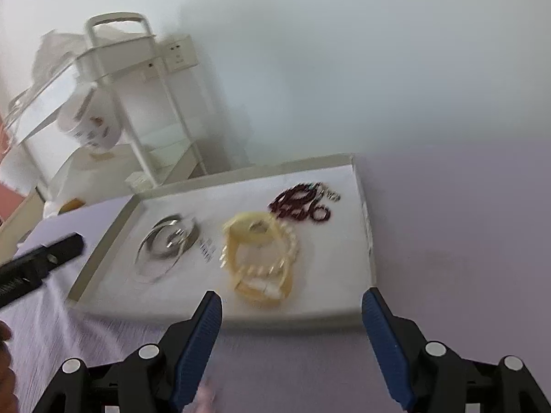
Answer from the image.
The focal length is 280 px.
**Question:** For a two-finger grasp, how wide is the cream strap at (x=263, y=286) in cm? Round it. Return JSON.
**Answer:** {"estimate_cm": 6}

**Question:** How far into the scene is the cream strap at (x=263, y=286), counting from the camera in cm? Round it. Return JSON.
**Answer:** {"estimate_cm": 19}

